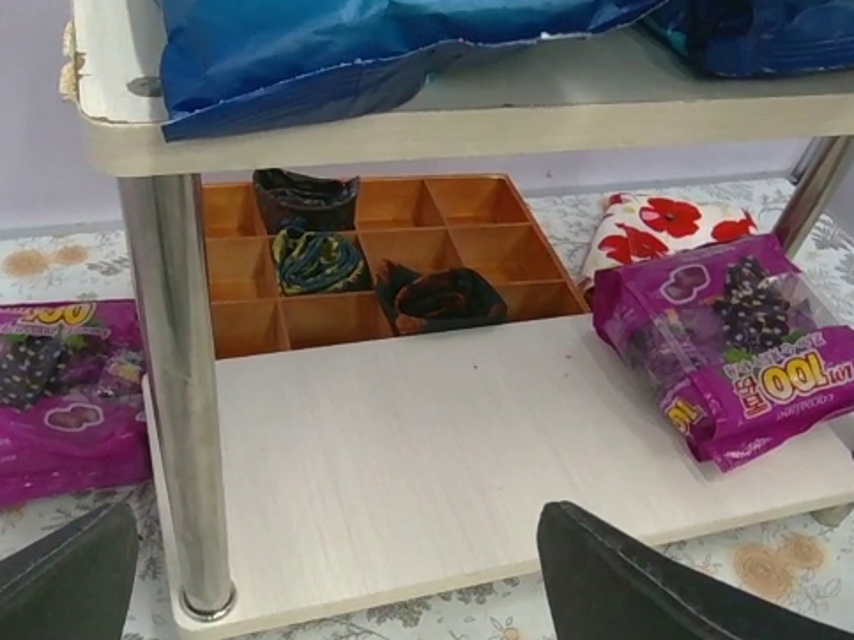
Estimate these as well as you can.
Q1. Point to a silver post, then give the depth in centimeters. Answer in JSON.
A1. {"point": [175, 388], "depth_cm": 27.9}

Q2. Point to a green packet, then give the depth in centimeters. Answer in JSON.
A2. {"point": null, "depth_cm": null}

